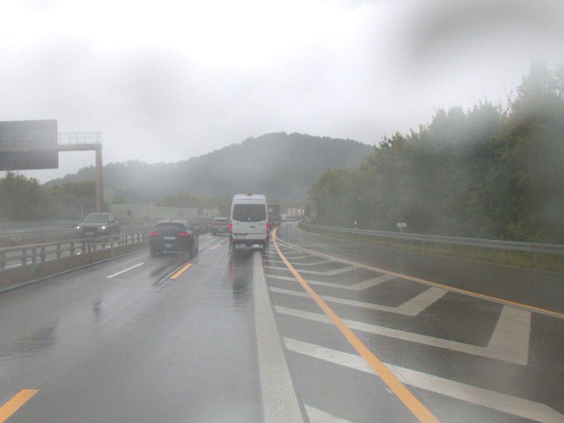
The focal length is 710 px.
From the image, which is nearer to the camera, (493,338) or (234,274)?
(493,338)

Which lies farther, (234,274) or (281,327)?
(234,274)

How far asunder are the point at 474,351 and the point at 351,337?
5.18ft

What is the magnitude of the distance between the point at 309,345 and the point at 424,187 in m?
38.9

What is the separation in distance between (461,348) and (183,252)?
20.0 m

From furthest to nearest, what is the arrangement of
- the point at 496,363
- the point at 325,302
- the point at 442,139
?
the point at 442,139 → the point at 325,302 → the point at 496,363

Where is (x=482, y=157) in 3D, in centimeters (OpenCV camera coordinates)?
(1117, -289, 4017)

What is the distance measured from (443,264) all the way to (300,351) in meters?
33.7

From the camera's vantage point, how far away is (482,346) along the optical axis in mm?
8888

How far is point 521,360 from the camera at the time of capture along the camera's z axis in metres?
8.14

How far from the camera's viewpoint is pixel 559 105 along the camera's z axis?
3060 centimetres

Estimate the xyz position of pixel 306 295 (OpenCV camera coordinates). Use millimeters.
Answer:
(510, 1673, 14953)

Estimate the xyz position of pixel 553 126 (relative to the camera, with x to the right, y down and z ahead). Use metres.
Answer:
(11.95, -3.57, 31.85)

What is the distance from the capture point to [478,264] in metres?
30.3

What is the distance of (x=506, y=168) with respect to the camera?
3585 cm

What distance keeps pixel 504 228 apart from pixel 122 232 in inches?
728

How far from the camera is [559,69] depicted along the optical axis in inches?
1208

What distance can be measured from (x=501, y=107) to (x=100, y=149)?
3599cm

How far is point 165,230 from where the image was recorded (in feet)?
91.6

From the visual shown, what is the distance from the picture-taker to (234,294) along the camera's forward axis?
33634 millimetres

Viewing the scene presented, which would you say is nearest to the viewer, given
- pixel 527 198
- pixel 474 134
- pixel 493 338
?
pixel 493 338

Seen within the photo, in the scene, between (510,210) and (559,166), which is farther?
(510,210)

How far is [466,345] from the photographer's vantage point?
895cm
